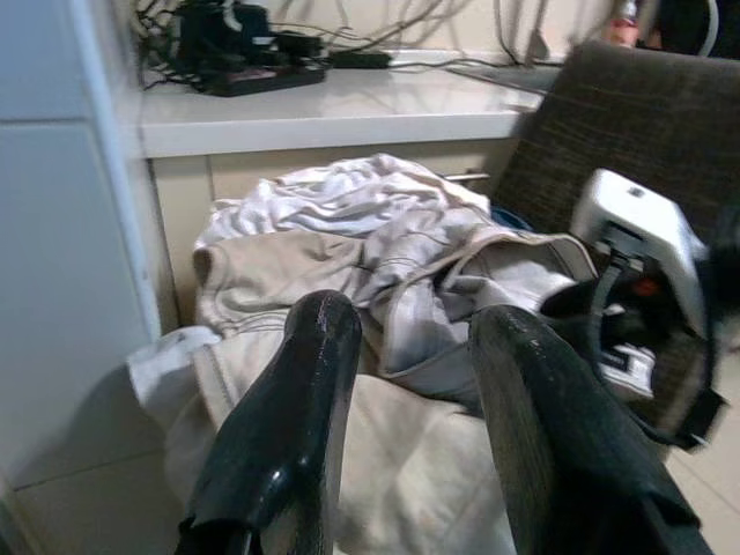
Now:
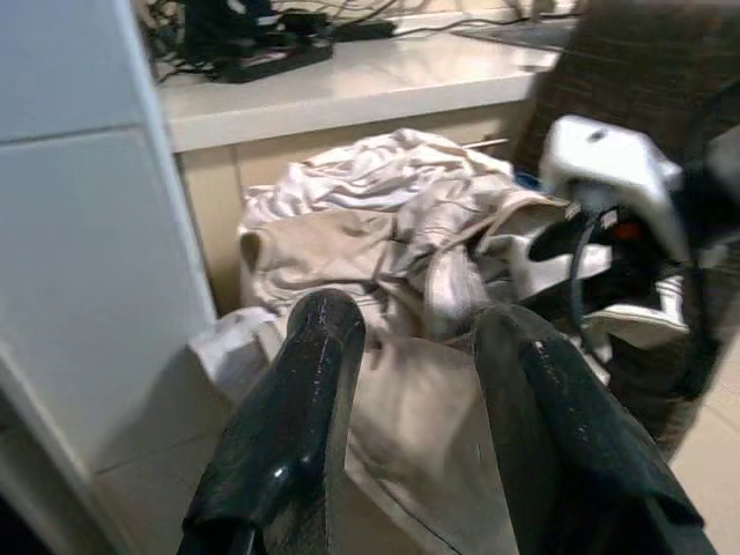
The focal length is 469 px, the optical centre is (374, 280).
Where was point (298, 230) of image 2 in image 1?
[258, 250]
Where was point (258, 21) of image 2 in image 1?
[254, 40]
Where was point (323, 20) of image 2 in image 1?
[316, 44]
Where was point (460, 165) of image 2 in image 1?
[435, 196]
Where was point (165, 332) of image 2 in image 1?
[103, 344]
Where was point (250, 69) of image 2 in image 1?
[237, 84]
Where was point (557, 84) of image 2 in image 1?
[541, 126]
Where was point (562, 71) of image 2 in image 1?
[546, 113]
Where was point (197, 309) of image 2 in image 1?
[140, 322]
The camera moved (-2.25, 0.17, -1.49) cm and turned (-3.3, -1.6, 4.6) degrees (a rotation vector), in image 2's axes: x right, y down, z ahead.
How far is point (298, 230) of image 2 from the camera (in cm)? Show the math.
In image 1: (258, 250)
Lens distortion: small
With the camera's turn undone = (258, 250) rotated by (3.3, 1.6, -4.6) degrees = (268, 232)
Disparity in x = 268 - 298 = -30 px
Pixels from centre = 268 - 374 = -106 px
Depth = (focal length · move right - pixels from centre · move ahead) / disparity = (469 · (-2.25) - (-106) · (-1.49)) / (-30) = (-1055.25 - 157.94) / (-30) = -1213.19 / (-30) = 40.4 cm
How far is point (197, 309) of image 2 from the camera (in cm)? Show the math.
In image 1: (140, 322)
Lens distortion: small
With the camera's turn undone = (140, 322) rotated by (3.3, 1.6, -4.6) degrees = (160, 312)
Disparity in x = 160 - 197 = -37 px
Pixels from centre = 160 - 374 = -214 px
Depth = (focal length · move right - pixels from centre · move ahead) / disparity = (469 · (-2.25) - (-214) · (-1.49)) / (-37) = (-1055.25 - 318.86) / (-37) = -1374.11 / (-37) = 37.1 cm
